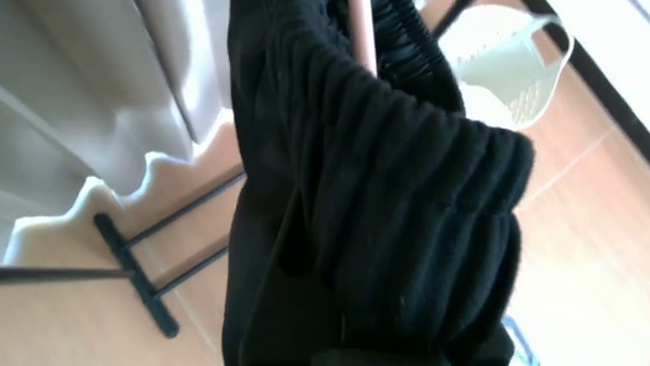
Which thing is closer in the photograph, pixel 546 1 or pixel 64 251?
pixel 64 251

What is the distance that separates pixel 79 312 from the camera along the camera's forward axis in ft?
3.67

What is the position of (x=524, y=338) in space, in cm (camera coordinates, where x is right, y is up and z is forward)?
(66.4, -51.7, 133.5)

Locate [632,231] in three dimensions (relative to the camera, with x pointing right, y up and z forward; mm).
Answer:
(1169, -186, 1519)

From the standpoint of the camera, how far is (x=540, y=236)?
1.45 meters

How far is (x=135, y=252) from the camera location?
116.3cm

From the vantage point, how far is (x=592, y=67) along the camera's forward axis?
1.60 meters

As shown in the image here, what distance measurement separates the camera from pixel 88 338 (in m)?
1.11

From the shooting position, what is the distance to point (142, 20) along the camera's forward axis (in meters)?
0.61

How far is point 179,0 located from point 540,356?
57.57 inches

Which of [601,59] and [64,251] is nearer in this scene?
[64,251]

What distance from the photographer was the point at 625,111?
5.234 ft

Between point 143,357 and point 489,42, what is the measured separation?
138.5 cm

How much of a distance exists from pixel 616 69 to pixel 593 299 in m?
0.88

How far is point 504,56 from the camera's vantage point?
1297 mm

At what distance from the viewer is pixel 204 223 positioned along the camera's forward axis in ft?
3.99

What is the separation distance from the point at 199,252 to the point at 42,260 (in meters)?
0.43

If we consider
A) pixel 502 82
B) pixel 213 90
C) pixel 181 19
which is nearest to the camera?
pixel 181 19

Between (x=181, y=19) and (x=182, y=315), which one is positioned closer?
(x=181, y=19)

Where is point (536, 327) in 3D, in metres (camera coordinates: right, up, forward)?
(0.718, -0.488, 1.359)

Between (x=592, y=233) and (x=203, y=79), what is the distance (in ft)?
4.81

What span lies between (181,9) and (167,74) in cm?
18.0

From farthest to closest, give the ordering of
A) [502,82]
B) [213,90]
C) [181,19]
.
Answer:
[502,82] → [213,90] → [181,19]
